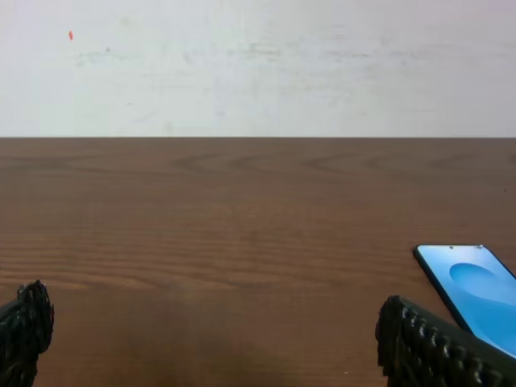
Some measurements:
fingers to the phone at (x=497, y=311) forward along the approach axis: 0.15 metres
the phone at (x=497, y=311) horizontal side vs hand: Right
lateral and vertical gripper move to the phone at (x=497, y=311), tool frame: Right by 0.24 metres, then down by 0.14 metres
